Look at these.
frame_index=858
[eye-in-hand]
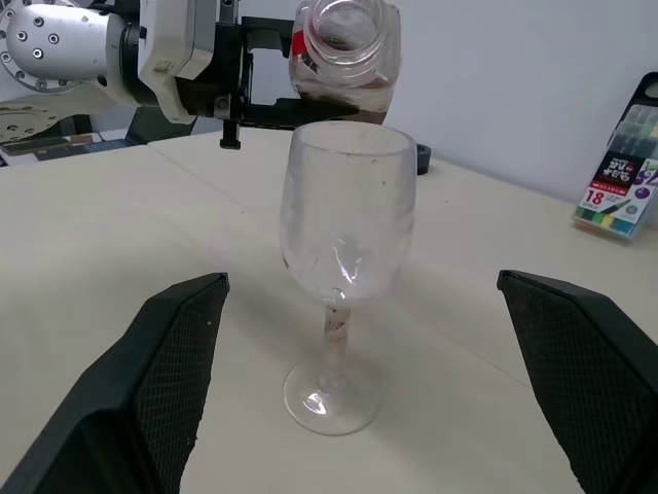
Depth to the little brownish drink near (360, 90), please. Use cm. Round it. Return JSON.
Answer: {"answer_cm": 23}
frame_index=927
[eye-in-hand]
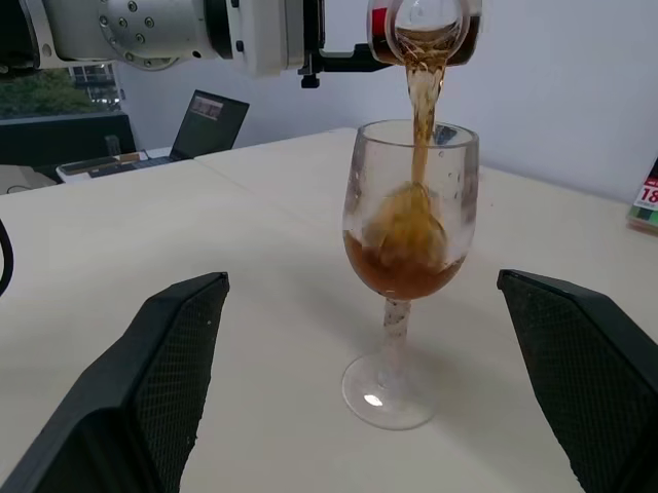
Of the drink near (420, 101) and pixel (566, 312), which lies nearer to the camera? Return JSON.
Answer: {"answer": "pixel (566, 312)"}
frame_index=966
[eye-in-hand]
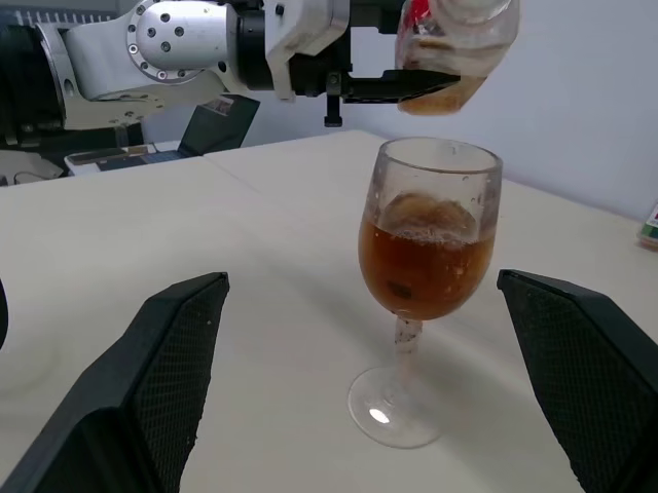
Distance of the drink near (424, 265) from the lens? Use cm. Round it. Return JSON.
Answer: {"answer_cm": 21}
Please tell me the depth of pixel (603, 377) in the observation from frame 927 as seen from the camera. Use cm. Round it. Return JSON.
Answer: {"answer_cm": 7}
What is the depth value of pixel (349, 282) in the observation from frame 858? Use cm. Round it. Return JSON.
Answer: {"answer_cm": 22}
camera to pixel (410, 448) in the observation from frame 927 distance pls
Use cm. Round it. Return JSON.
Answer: {"answer_cm": 24}
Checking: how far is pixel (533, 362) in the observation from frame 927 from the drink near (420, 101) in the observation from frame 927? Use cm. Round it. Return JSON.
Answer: {"answer_cm": 16}
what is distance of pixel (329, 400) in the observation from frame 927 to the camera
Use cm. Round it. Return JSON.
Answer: {"answer_cm": 27}
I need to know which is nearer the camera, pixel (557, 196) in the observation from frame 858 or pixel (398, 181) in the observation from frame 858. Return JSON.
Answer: {"answer": "pixel (398, 181) in the observation from frame 858"}
